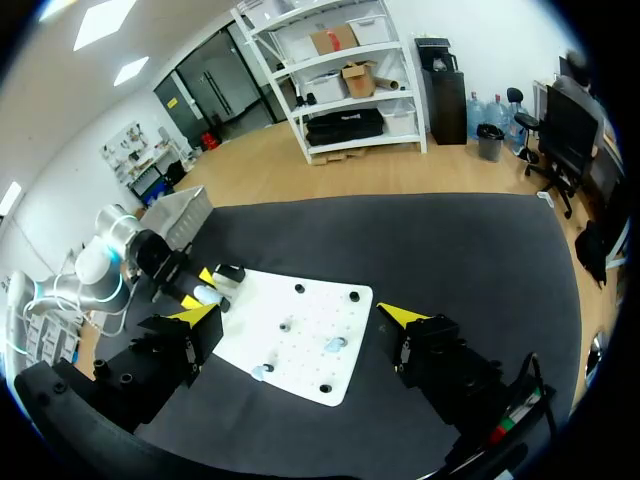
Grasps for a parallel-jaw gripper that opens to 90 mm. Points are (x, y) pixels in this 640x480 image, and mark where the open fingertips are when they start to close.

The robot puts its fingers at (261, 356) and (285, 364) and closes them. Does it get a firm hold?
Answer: No

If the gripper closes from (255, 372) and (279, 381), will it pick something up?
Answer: Yes

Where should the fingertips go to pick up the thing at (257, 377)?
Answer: [[250, 375], [284, 370]]

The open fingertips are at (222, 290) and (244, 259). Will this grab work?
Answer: No

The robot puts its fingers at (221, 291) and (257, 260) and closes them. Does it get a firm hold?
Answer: No

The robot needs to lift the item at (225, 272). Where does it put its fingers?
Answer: [[229, 285], [238, 265]]

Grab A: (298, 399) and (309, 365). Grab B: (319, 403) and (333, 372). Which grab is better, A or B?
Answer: B

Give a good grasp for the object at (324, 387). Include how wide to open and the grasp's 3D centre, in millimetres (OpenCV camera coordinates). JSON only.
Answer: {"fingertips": [[320, 399], [332, 376]], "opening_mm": 32, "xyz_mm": [23, 176, 194]}

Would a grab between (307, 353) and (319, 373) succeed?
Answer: No

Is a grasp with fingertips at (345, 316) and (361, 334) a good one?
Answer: No

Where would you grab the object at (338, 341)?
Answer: [[329, 337], [346, 356]]

